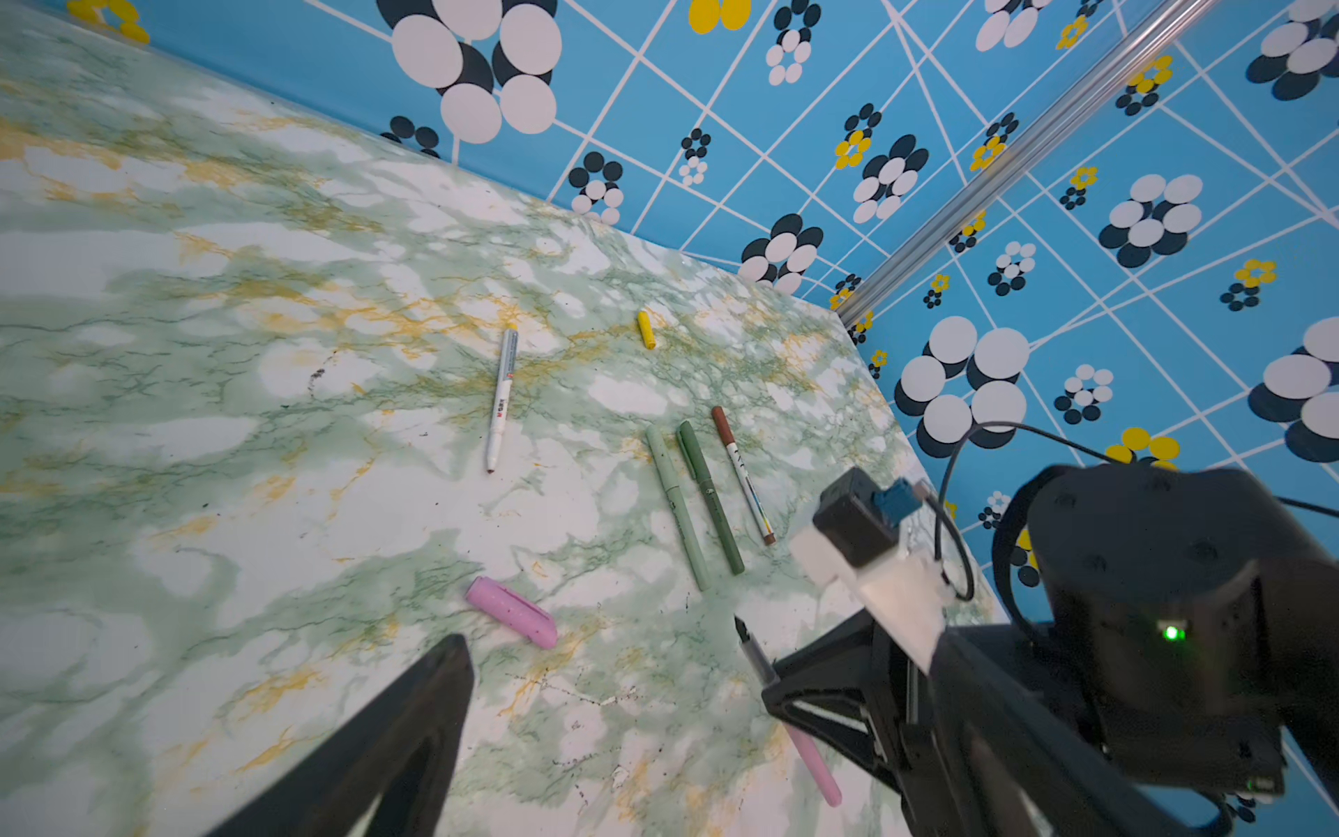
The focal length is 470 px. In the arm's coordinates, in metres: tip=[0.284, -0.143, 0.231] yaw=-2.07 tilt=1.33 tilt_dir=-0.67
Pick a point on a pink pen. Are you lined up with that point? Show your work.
Pink pen: pixel (490, 597)
Spot straight below the gripper: (416, 807)
Gap right in the picture ≈ 0.002 m
Gap up in the picture ≈ 0.086 m
Picture right, in the arm's axes = (cos(yaw), sin(yaw)) = (cos(-2.07), sin(-2.07)) = (-0.479, -0.878)
Picture up, in the arm's axes = (-sin(yaw), cos(yaw)) = (0.878, -0.479)
Move = gap right × picture right + gap up × picture up = 0.002 × (-0.479, -0.878) + 0.086 × (0.878, -0.479) = (0.075, -0.043) m
Target = tip + move = (0.284, -0.143) + (0.075, -0.043) = (0.359, -0.186) m
Distance to move = √(0.075² + (-0.043)²) = 0.086 m
Lined up (within 0.02 m)? 0.086 ≥ 0.02, so no
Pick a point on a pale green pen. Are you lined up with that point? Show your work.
Pale green pen: pixel (653, 434)
Spot straight below the gripper: (416, 807)
Gap right in the picture ≈ 0.096 m
Gap up in the picture ≈ 0.245 m
Picture right, in the arm's axes = (cos(yaw), sin(yaw)) = (cos(-2.07), sin(-2.07)) = (-0.479, -0.878)
Picture up, in the arm's axes = (-sin(yaw), cos(yaw)) = (0.878, -0.479)
Move = gap right × picture right + gap up × picture up = 0.096 × (-0.479, -0.878) + 0.245 × (0.878, -0.479) = (0.169, -0.202) m
Target = tip + move = (0.284, -0.143) + (0.169, -0.202) = (0.453, -0.345) m
Distance to move = √(0.169² + (-0.202)²) = 0.263 m
Lined up (within 0.02 m)? 0.263 ≥ 0.02, so no
